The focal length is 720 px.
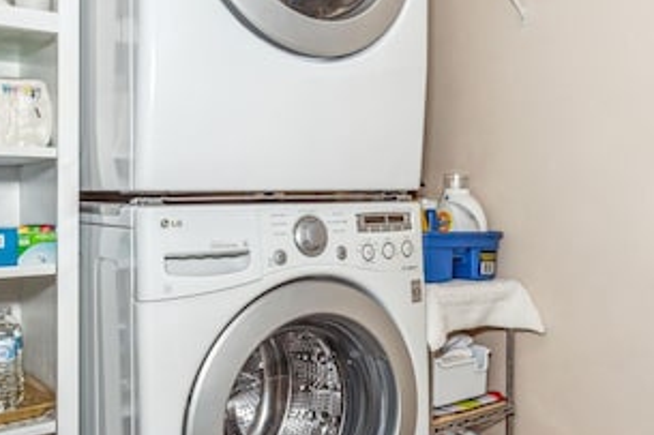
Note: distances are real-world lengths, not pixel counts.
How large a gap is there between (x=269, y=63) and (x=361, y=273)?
48 centimetres

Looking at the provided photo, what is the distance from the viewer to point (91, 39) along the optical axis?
4.89ft

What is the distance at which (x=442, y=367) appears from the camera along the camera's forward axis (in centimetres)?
192

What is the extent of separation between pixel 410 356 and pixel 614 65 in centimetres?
91

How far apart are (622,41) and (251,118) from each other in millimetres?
996

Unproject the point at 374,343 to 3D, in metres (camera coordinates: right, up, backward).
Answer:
(0.10, -0.27, -1.55)

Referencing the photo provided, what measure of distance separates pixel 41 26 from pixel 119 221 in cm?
41

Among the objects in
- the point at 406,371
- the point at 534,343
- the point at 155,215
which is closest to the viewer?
the point at 155,215

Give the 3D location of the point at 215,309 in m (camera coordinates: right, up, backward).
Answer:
(-0.20, -0.17, -1.35)

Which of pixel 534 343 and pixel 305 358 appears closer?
pixel 305 358

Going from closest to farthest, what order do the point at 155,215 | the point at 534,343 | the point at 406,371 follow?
the point at 155,215 < the point at 406,371 < the point at 534,343

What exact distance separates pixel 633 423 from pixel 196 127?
1.29 metres

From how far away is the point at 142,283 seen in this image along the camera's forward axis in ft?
4.25

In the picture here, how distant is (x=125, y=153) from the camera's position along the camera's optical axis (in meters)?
1.36

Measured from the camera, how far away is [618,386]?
5.87 feet

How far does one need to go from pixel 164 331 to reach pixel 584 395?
1.16 meters

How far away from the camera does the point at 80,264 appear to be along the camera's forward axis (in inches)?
59.4

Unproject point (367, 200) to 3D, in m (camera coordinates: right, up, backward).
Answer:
(0.10, 0.04, -1.63)

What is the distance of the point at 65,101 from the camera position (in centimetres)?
144

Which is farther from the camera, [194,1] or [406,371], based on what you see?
[406,371]

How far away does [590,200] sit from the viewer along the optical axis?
1.84 metres

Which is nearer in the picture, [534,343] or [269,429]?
[269,429]

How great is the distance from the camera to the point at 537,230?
78.3 inches
